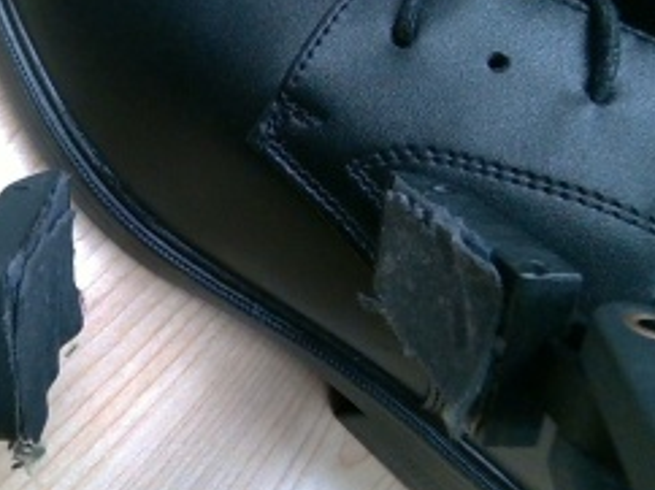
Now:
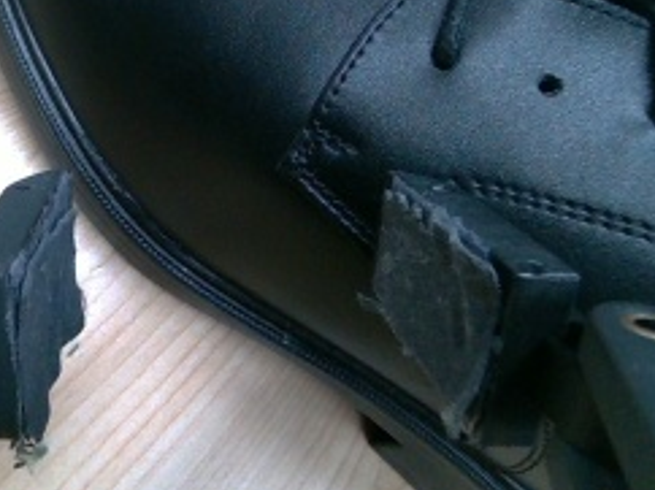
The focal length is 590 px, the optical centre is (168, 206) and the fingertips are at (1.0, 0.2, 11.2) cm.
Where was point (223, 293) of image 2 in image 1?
[197, 266]
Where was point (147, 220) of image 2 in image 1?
[124, 193]
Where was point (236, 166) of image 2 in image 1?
[210, 140]
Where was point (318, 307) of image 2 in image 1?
[286, 277]
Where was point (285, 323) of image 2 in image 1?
[255, 294]
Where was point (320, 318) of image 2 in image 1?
[289, 289]
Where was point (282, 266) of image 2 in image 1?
[253, 237]
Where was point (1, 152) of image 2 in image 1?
out of view
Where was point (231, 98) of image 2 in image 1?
[206, 75]
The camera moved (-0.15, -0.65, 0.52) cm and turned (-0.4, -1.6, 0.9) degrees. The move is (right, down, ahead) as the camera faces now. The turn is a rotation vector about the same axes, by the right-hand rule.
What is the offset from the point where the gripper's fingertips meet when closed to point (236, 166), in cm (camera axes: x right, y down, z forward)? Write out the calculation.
Same point in image 1: (210, 140)
Lens distortion: small
Without the rotation = (210, 140) rotated by (0.4, 1.6, -0.9) degrees = (226, 135)
Parallax in y = 135 - 166 = -31 px
Pixels from centre = 135 - 206 = -71 px
Depth = (focal length * move down - pixels from centre * move ahead) / parallax = (590 * (-0.65) - (-71) * 0.52) / (-31) = (-383.5 - (-36.92)) / (-31) = -346.58 / (-31) = 11.2 cm
Right of the camera = (x - centre x) * depth / focal length = (236 - 168) * 11.2 / 590 = 1.3 cm
Down from the camera = (y - centre y) * depth / focal length = (166 - 206) * 11.2 / 590 = -0.8 cm
From the fingertips = (right, down, depth) - fingertips = (1.3, -0.8, 11.2) - (1.0, 0.2, 11.2) = (0.3, -1.0, 0.0) cm
Would closing now pinch that exact spot? yes
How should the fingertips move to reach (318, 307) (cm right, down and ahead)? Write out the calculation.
Same point in image 1: (286, 277)
Lens distortion: small
Without the rotation = (286, 277) rotated by (0.4, 1.6, -0.9) degrees = (304, 271)
Parallax in y = 271 - 307 = -36 px
Pixels from centre = 271 - 206 = 65 px
Depth = (focal length * move down - pixels from centre * move ahead) / parallax = (590 * (-0.65) - 65 * 0.52) / (-36) = (-383.5 - 33.8) / (-36) = -417.3 / (-36) = 11.6 cm
Right of the camera = (x - centre x) * depth / focal length = (318 - 168) * 11.6 / 590 = 2.9 cm
Down from the camera = (y - centre y) * depth / focal length = (307 - 206) * 11.6 / 590 = 2.0 cm
From the fingertips = (right, down, depth) - fingertips = (2.9, 2.0, 11.6) - (1.0, 0.2, 11.2) = (1.9, 1.8, 0.4) cm
Would closing now pinch that exact spot? no
